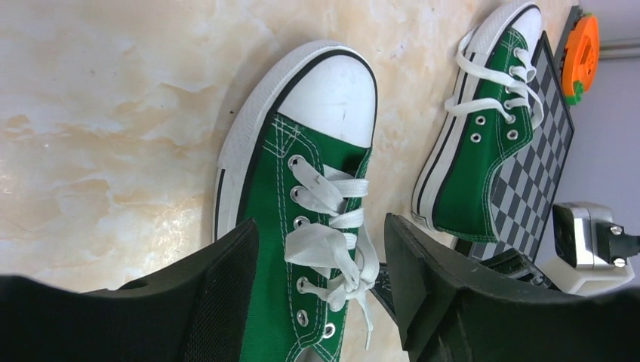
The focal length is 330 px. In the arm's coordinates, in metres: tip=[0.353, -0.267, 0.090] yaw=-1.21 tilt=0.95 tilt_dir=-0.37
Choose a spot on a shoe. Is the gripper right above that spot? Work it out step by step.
Shoe: pixel (292, 184)
Going straight down, the gripper lands at: (276, 205)
Gap right in the picture ≈ 0.007 m
Gap up in the picture ≈ 0.011 m
Picture right, in the arm's axes = (cos(yaw), sin(yaw)) = (cos(-1.21), sin(-1.21)) = (0.353, -0.936)
Picture up, in the arm's axes = (-sin(yaw), cos(yaw)) = (0.936, 0.353)
Move = gap right × picture right + gap up × picture up = 0.007 × (0.353, -0.936) + 0.011 × (0.936, 0.353) = (0.013, -0.003) m
Target = tip + move = (0.353, -0.267) + (0.013, -0.003) = (0.366, -0.270) m
Distance to move = √(0.013² + (-0.003)²) = 0.013 m
Lined up (within 0.02 m)? 0.013 < 0.02, so yes
